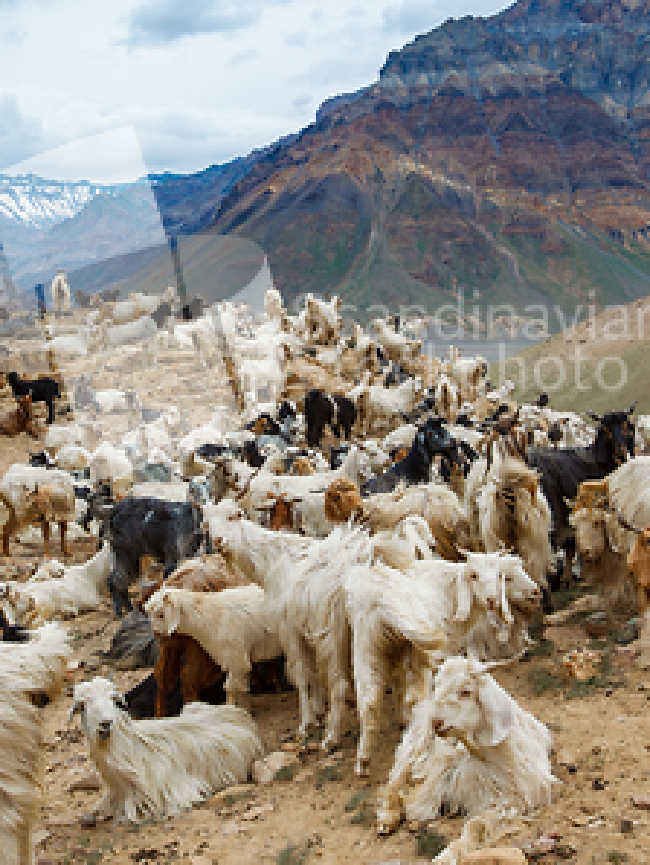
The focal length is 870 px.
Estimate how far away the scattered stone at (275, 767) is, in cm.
618.4
